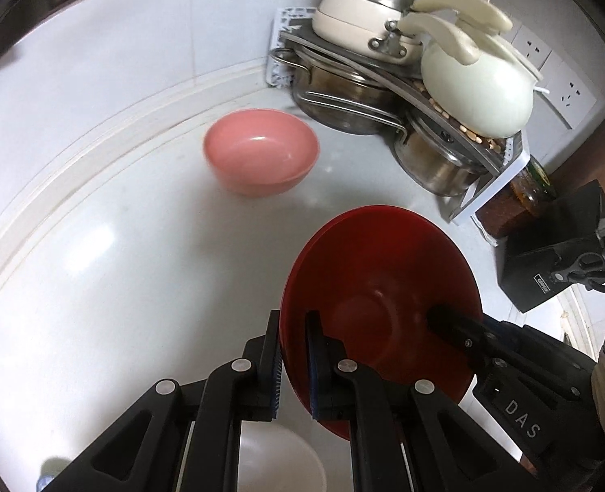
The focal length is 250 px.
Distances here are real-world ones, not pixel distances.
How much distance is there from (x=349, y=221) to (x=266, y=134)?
222 millimetres

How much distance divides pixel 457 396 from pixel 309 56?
397 mm

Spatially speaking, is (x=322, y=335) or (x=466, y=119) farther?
(x=466, y=119)

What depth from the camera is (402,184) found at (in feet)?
1.11

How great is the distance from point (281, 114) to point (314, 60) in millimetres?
103

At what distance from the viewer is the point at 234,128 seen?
27.2 centimetres

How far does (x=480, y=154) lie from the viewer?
0.717 ft

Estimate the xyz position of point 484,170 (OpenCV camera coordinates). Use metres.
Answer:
(0.247, -0.104, 0.262)

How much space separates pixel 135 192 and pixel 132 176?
2.9 cm

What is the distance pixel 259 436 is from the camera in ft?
0.57

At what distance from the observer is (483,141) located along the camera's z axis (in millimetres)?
228

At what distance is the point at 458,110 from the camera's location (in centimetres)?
20.9

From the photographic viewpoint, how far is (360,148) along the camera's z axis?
35.5cm

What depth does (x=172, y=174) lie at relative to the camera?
0.902ft

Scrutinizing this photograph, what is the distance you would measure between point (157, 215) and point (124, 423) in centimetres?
25.2

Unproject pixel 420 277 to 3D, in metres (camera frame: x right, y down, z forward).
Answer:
(0.076, 0.020, 0.147)

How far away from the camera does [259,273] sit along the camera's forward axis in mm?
242

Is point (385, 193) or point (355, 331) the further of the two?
point (385, 193)

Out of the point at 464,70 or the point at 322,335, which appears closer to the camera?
the point at 322,335

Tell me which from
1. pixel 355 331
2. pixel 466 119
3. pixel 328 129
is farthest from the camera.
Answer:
pixel 328 129

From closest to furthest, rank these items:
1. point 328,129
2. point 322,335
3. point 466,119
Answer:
point 322,335 < point 466,119 < point 328,129

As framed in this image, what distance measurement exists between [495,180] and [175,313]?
0.37 metres

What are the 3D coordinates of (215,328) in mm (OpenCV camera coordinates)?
(-80, 76, 211)
